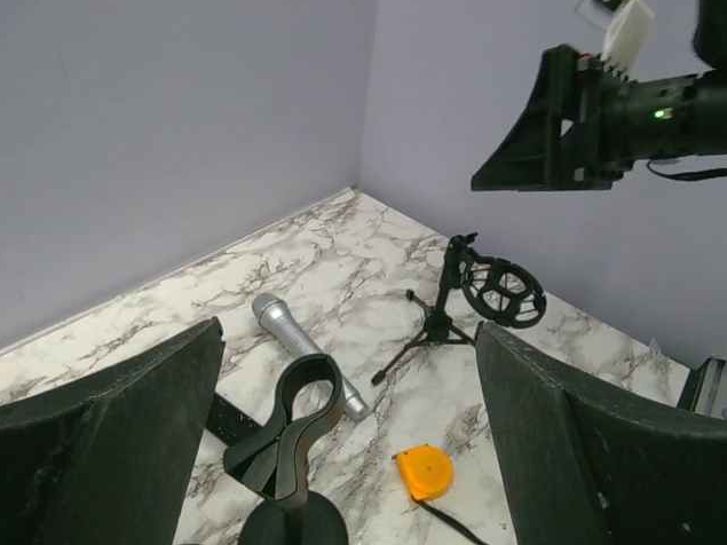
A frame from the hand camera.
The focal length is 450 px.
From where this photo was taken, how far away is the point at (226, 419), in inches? 20.1 in
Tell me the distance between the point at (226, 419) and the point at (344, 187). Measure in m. 0.623 m
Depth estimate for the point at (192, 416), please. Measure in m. 0.123 m
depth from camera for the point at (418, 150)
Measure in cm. 89.6 cm
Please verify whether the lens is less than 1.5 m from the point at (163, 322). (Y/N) Y
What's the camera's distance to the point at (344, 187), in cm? 100.6 cm
